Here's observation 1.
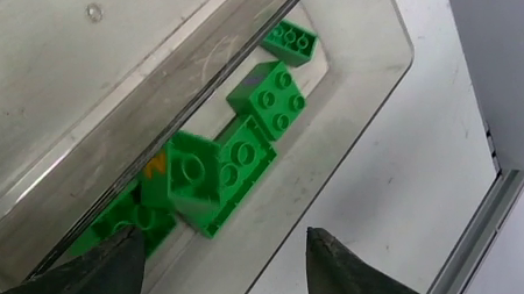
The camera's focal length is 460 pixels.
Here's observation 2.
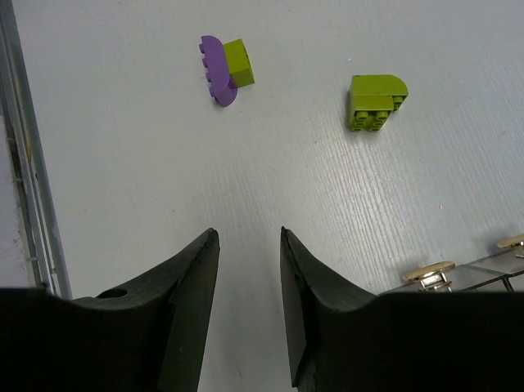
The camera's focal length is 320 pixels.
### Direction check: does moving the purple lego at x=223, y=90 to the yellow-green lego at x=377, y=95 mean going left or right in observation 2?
right

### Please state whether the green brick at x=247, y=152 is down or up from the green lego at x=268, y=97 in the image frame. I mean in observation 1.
down

